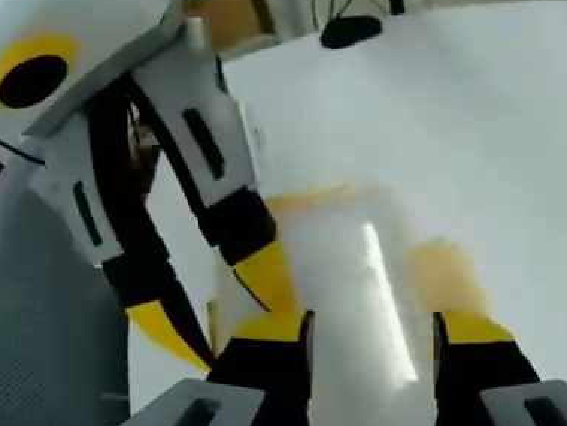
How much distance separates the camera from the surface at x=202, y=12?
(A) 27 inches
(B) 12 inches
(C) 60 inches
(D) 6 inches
C

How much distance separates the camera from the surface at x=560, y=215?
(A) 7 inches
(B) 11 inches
A

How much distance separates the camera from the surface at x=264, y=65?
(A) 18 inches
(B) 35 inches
A

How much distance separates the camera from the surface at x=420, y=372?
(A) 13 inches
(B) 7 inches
B

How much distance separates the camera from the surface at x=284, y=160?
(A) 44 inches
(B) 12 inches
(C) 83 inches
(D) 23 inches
B

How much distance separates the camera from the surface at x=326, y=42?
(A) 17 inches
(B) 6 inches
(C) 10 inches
A

